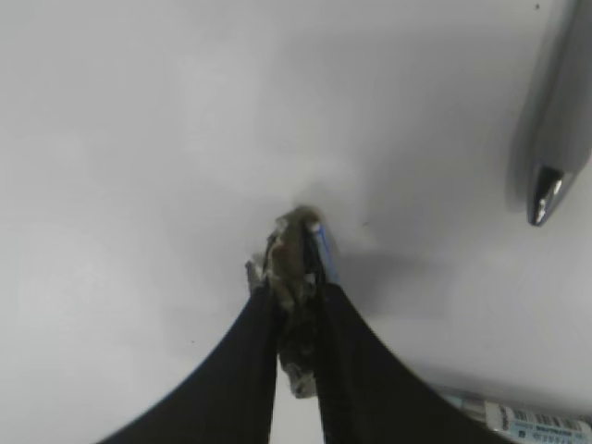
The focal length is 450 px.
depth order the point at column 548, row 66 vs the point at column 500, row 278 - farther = point at column 500, row 278
